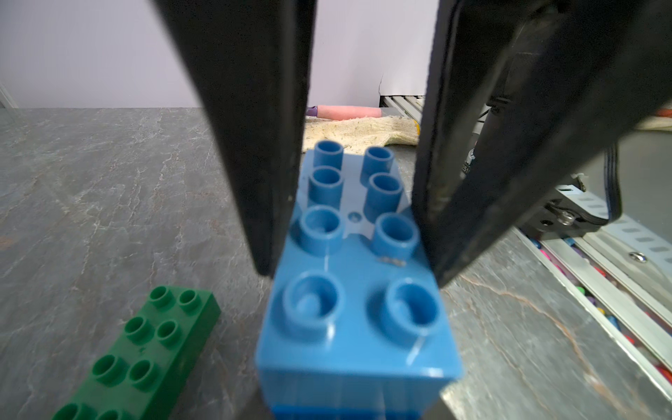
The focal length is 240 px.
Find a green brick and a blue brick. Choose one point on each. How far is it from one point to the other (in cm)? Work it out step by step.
Green brick: pixel (131, 387), depth ≈ 9.7 cm
Blue brick: pixel (358, 355), depth ≈ 4.5 cm
Offset across the image ≈ 9.9 cm
Depth offset = 9.7 - 4.5 = 5.2 cm
Distance = √(offset across the image² + depth offset²) = √(9.9² + 5.2²) = 11.2 cm
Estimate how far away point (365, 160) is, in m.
0.091
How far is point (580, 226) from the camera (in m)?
0.205
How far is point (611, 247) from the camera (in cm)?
19.5
